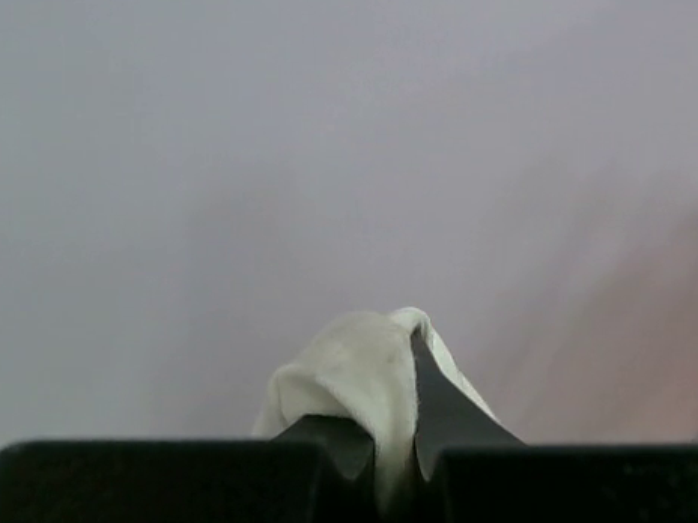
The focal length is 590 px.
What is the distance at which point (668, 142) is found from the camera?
0.448 metres

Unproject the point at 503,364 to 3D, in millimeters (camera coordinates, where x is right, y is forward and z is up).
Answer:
(158, 588, -105)

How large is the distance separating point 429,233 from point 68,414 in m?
0.372

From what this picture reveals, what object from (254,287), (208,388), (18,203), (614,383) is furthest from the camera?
(614,383)

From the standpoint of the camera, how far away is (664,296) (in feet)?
1.821

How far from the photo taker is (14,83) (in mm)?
377

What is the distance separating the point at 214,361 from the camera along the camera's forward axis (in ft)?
1.768

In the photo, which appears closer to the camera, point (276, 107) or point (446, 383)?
point (446, 383)

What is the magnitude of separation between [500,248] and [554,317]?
0.112 m

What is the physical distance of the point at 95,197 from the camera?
1.407 ft

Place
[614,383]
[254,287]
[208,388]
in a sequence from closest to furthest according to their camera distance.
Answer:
[254,287] → [208,388] → [614,383]

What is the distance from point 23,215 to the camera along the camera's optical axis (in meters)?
0.432

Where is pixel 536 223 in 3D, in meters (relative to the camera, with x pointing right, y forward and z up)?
(0.158, 0.483, 0.032)

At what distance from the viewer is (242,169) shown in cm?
42.7

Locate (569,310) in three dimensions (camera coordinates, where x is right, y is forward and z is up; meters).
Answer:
(0.214, 0.552, -0.047)

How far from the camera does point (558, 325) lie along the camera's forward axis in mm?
562

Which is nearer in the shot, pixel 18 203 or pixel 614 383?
pixel 18 203

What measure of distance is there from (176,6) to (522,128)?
9.73 inches

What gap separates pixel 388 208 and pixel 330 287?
9.0cm

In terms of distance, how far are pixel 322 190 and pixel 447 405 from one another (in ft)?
1.184

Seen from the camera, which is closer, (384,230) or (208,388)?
(384,230)

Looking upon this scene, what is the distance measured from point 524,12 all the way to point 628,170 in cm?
16.6

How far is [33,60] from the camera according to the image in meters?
0.370
